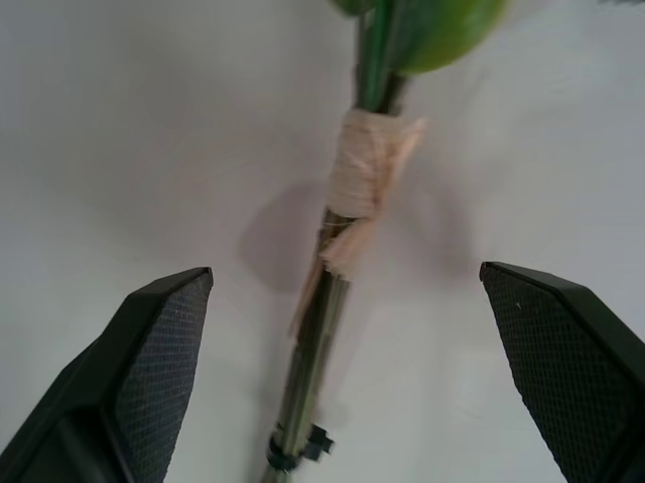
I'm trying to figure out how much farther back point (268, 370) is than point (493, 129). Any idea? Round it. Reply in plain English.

Around 0.03 metres, I think.

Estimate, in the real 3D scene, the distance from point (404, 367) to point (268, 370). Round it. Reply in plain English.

I'd say 0.04 metres.

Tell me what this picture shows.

A thin greenish-brown bundle of stems wrapped in pale tape, with something green at the top, lies on a pale surface between two dark gripper fingers.

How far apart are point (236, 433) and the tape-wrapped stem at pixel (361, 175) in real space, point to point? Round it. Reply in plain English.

~0.10 metres

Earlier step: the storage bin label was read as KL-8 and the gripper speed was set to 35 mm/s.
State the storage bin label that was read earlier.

The storage bin label was KL-8.

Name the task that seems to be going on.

Probably grasping the object between the fingers

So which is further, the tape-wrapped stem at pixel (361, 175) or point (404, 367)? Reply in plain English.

Point (404, 367), it's more distant.

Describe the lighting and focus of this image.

Dim lighting, soft and slightly blurry

